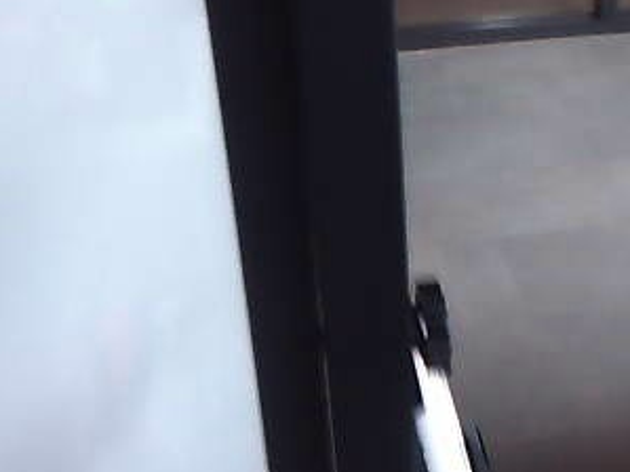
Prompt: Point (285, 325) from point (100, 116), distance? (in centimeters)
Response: 6.2

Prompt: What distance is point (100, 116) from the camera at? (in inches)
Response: 8.1

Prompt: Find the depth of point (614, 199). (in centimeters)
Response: 190.7

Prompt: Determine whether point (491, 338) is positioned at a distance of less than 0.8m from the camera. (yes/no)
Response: no

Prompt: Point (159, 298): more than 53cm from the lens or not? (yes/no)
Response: no

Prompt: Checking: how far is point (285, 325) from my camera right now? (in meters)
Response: 0.225

